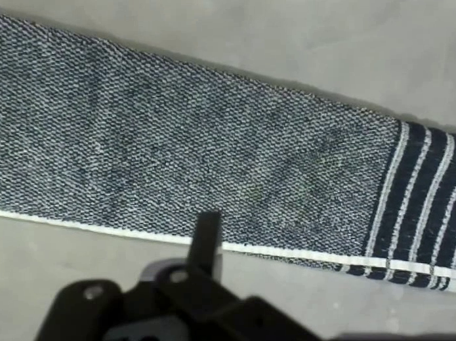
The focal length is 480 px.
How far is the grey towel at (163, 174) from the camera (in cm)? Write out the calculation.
Actual span ≈ 14.3 cm
Edge pixels: (150, 238), (186, 62)
Span in pixels = sqrt((186 - 150)^2 + (238 - 62)^2) = 180 px
Depth = focal length * actual span / span in pixels = 480 * 14.3 / 180 = 38.1 cm
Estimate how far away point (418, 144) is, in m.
0.380
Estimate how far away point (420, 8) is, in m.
0.366
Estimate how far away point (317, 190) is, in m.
0.391
